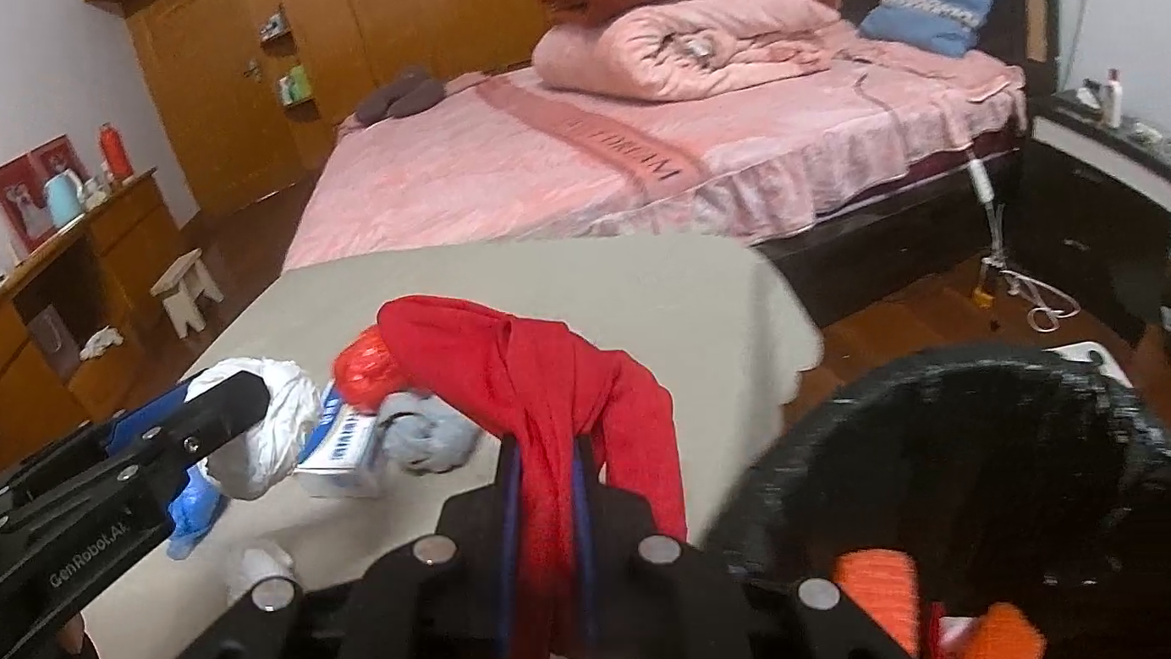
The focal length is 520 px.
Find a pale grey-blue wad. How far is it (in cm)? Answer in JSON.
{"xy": [428, 438], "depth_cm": 28.5}
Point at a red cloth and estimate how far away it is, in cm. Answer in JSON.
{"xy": [543, 381], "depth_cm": 13.2}
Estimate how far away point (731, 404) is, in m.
0.30
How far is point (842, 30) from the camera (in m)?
1.34
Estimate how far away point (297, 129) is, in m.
3.00
